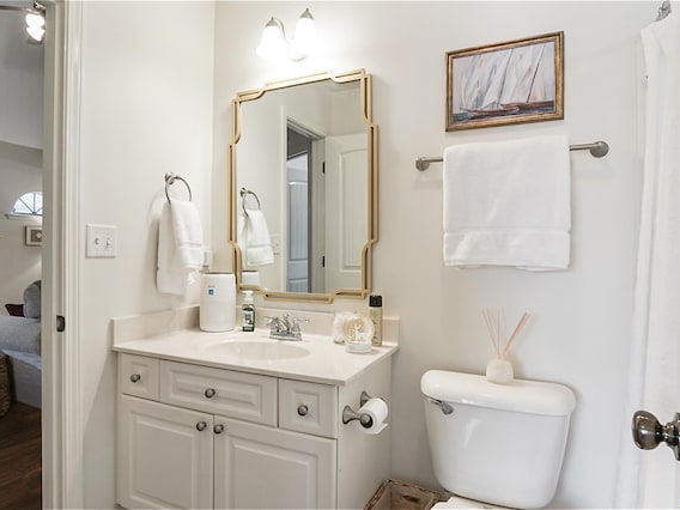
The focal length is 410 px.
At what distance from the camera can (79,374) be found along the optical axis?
1358 millimetres

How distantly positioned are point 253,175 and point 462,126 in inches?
36.7

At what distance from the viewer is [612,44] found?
4.29 ft

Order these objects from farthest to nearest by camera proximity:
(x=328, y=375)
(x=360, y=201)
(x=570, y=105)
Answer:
(x=360, y=201), (x=570, y=105), (x=328, y=375)

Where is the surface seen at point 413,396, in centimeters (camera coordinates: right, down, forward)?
(28, 54, 155)

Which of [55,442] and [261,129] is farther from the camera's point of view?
[261,129]

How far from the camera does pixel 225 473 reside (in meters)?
1.27

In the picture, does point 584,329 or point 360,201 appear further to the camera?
point 360,201

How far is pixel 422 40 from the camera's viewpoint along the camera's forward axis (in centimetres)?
156

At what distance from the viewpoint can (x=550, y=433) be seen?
1.20 meters

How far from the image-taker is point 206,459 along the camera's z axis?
1298 millimetres

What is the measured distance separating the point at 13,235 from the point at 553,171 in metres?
5.31

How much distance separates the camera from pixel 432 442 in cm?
132

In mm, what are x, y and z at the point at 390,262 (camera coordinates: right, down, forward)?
(197, 30, 1595)

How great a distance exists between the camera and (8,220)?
4.40 m

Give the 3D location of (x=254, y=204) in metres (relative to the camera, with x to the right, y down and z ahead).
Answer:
(-0.39, -0.23, 1.86)

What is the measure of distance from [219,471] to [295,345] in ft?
1.60

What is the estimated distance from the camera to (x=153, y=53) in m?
1.64

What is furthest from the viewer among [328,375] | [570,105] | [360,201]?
[360,201]

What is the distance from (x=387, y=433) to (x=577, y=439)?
0.63m

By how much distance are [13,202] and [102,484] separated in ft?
14.1

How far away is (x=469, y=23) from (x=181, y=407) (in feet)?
5.54

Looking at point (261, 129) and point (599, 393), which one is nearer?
point (599, 393)
